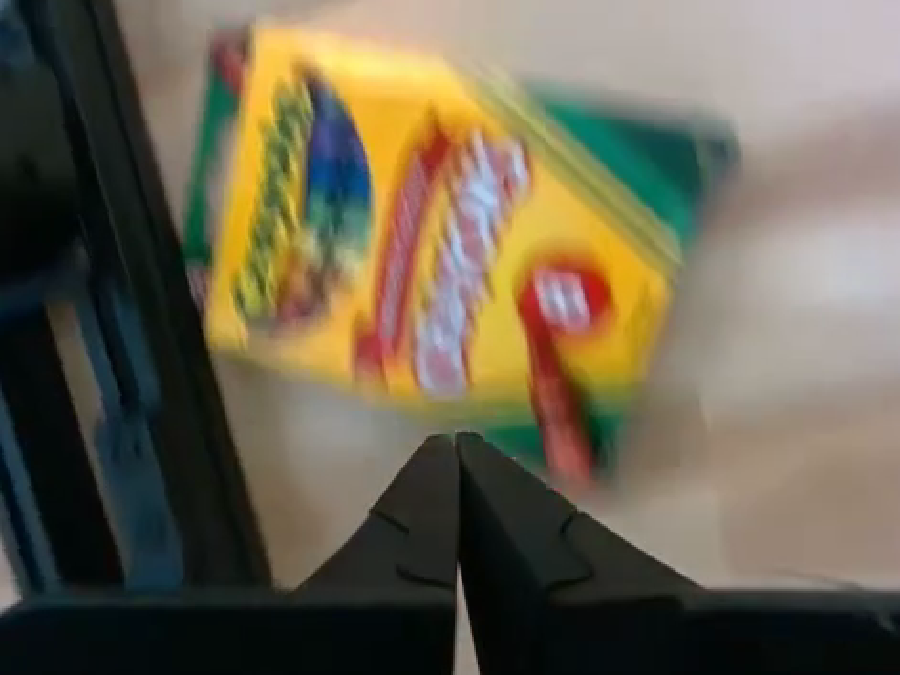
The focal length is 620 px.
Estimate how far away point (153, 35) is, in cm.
15.6
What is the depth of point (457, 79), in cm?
12.5
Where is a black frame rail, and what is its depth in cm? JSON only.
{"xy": [148, 383], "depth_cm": 15.3}
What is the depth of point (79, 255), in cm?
14.2
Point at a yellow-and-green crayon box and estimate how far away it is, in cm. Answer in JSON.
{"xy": [442, 249], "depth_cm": 13.2}
